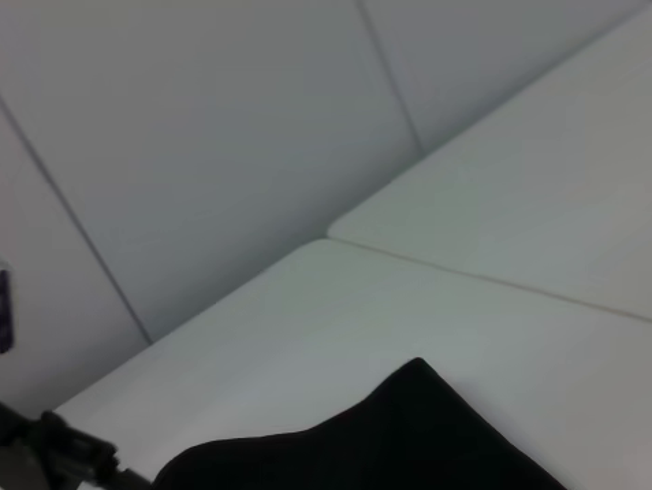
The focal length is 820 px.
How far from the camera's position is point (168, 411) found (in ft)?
2.30

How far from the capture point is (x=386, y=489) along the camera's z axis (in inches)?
19.45

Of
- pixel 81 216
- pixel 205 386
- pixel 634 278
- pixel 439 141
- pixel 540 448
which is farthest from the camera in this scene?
pixel 439 141

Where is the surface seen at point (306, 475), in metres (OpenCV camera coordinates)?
(-0.012, 0.148, 0.532)

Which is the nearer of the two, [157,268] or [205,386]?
[205,386]

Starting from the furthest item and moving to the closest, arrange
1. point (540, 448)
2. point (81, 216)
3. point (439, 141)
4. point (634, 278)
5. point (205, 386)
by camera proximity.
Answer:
point (439, 141) → point (81, 216) → point (205, 386) → point (634, 278) → point (540, 448)

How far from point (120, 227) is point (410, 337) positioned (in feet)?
1.21

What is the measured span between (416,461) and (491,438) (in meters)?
0.05

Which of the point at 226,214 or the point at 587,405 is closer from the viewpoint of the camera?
the point at 587,405

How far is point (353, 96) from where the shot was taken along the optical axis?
948mm

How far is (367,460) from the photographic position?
1.719ft

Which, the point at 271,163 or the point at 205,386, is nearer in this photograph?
the point at 205,386

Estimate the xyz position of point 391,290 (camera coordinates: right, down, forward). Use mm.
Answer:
(57, 40, 720)

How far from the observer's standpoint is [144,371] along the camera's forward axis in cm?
78.8

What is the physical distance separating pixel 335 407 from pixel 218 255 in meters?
0.36

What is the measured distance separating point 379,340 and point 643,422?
0.23m

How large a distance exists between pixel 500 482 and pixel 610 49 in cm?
70.3

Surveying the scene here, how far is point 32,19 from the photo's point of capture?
0.79m

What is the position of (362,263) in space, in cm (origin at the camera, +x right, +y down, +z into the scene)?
(3.5, 1.8, 79.1)

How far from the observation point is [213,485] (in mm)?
555

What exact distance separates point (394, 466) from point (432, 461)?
0.081 feet

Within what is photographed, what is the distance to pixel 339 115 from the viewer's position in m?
0.94

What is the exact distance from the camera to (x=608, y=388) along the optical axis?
1.634ft
